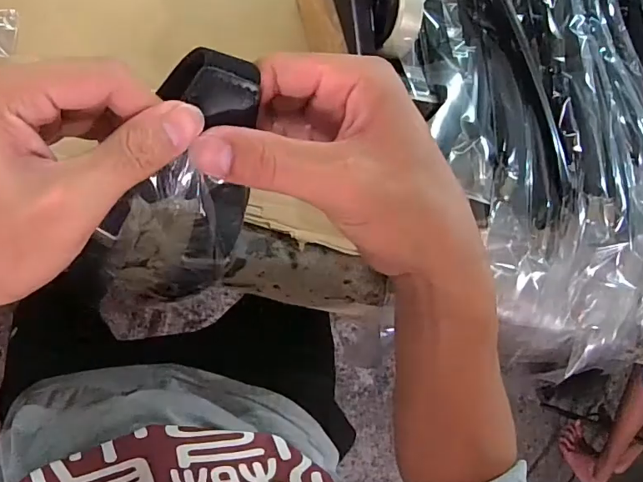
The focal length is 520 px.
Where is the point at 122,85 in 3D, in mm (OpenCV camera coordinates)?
(-71, -59, 174)

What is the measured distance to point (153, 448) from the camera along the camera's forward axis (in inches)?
13.80

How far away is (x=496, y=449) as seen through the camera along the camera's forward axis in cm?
30.5

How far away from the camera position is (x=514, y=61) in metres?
0.486

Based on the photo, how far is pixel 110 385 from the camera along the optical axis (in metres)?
0.434

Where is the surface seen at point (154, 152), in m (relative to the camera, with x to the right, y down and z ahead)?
(-0.060, -0.033, 0.180)

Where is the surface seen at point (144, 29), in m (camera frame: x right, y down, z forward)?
(-0.139, -0.183, 0.393)

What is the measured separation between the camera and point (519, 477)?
317 millimetres

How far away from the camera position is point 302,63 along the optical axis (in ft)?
0.684

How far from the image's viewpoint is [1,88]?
5.61 inches

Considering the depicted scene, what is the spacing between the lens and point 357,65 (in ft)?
0.676

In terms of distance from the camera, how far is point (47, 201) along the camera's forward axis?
0.149 metres
